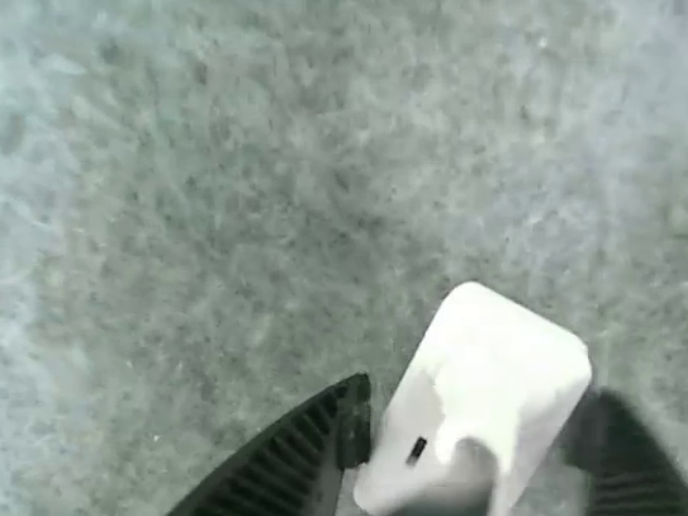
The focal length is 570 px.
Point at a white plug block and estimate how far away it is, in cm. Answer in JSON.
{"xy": [487, 374], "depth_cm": 11.5}
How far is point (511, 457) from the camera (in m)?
0.11
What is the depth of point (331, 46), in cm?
11.9
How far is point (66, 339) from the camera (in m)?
0.14
